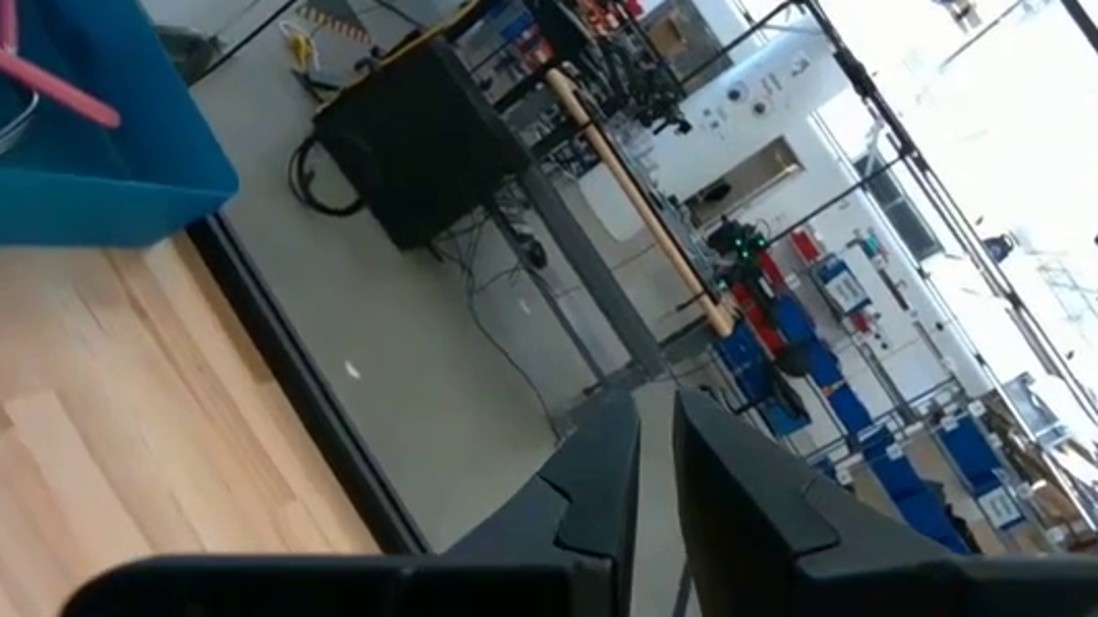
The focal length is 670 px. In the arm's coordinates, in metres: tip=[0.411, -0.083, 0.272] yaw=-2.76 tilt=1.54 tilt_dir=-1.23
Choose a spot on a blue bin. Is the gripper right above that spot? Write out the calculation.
Blue bin: at (94, 185)
Spot straight below the gripper: below the picture
Error right in the picture ≈ -0.148 m
Error up in the picture ≈ 0.227 m
Picture right, in the arm's axes = (cos(yaw), sin(yaw)) = (cos(-2.76), sin(-2.76)) = (-0.928, -0.372)
Picture up, in the arm's axes = (-sin(yaw), cos(yaw)) = (0.372, -0.928)
Move = error right × picture right + error up × picture up = -0.148 × (-0.928, -0.372) + 0.227 × (0.372, -0.928) = (0.222, -0.156) m
Goal = tip + move = (0.411, -0.083) + (0.222, -0.156) = (0.633, -0.239) m
Distance to move = √(0.222² + (-0.156)²) = 0.271 m
Lined up (within 0.02 m)? 0.271 ≥ 0.02, so no
